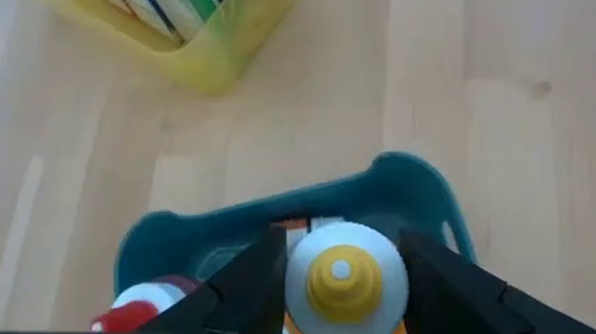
Question: Please work out how wide the yellow lid at (344, 277) is.
Answer: roughly 1.5 cm

